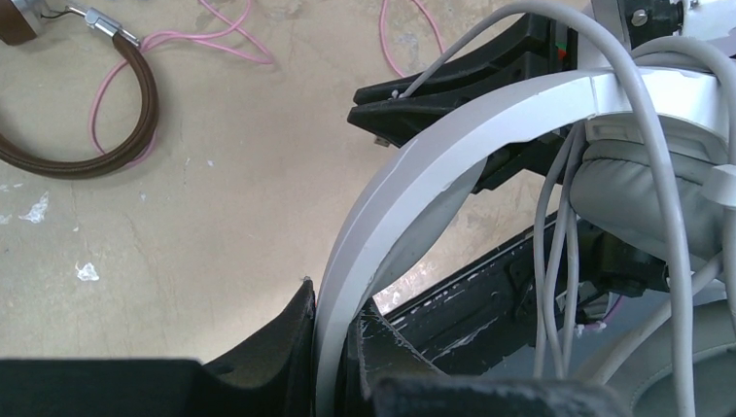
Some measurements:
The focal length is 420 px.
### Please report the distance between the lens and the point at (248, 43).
0.451 metres.

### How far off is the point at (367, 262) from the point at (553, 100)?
0.057 metres.

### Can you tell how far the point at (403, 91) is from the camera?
0.263 metres.

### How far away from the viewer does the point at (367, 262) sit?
0.097 metres.

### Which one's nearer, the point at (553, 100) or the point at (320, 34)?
The point at (553, 100).

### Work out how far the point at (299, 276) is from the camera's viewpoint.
0.447 metres.

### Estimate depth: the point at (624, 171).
0.130 metres.

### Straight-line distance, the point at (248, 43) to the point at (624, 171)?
0.417 metres.

